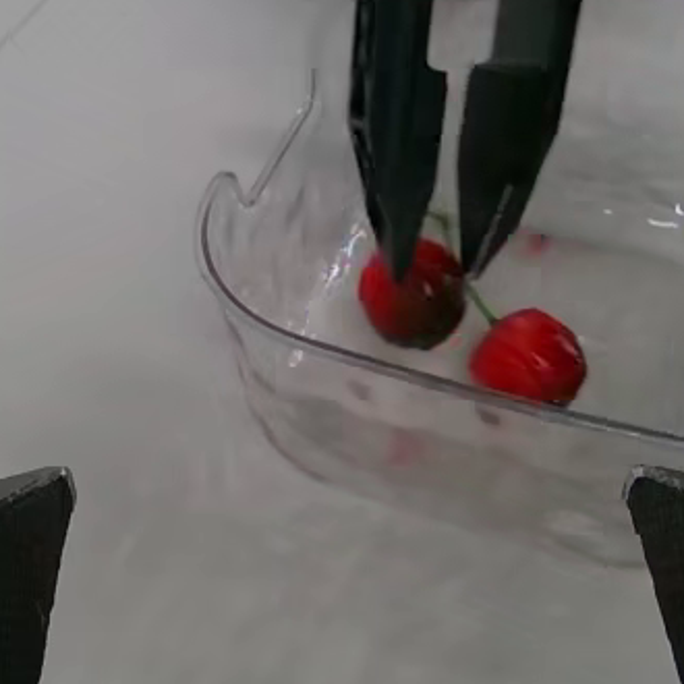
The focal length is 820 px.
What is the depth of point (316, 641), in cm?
20.9
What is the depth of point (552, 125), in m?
0.194
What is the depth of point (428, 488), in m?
0.228
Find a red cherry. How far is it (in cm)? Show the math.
Position in the image: (531, 355)
Opposite edges: (481, 341), (586, 367)
Apparent size = √((586 - 481)² + (367 - 341)²) = 108 px
True size ≈ 2.9 cm
Depth = focal length · true size / apparent size = 820 · 2.9 / 108 = 22.0 cm
